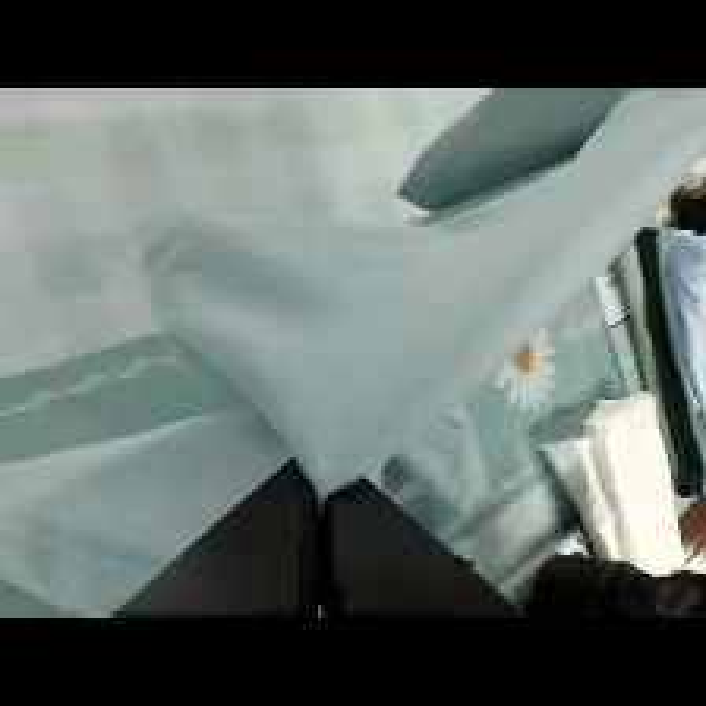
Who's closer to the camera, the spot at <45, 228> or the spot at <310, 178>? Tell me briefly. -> The spot at <45, 228> sits closer.
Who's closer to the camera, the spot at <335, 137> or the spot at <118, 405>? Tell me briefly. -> The spot at <118, 405> sits closer.
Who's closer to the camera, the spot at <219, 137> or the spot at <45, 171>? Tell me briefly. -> The spot at <45, 171> sits closer.
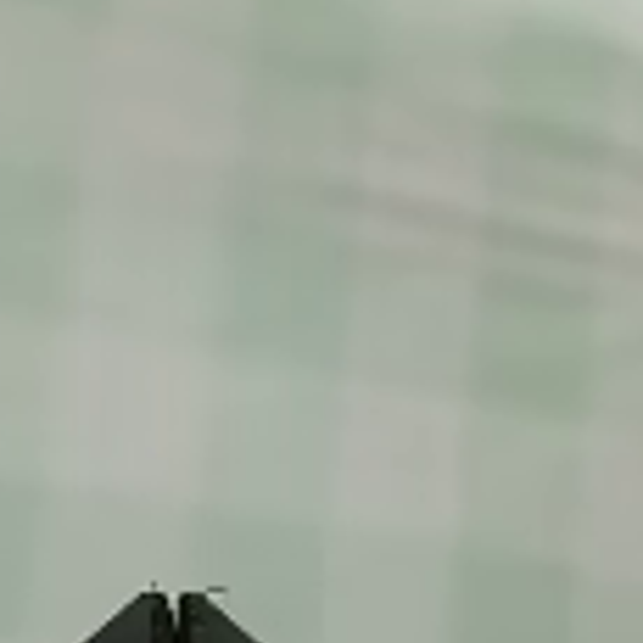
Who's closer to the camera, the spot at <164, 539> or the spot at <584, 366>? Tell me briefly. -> The spot at <164, 539> sits closer.
